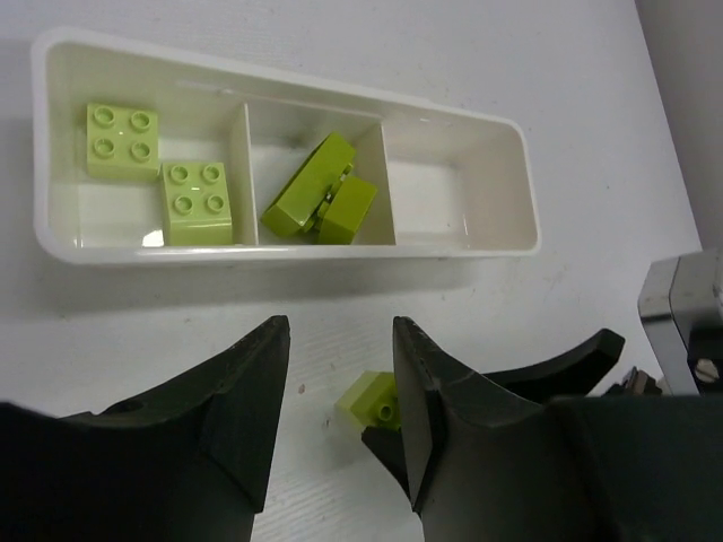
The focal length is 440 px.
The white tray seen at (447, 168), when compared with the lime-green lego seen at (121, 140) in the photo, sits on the right.
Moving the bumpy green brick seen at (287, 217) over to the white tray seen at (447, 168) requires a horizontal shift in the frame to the right.
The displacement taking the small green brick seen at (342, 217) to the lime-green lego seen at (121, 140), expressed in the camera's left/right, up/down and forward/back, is 10.8 cm left, 3.5 cm up and 2.3 cm back.
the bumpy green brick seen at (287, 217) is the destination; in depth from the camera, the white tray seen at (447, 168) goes closer
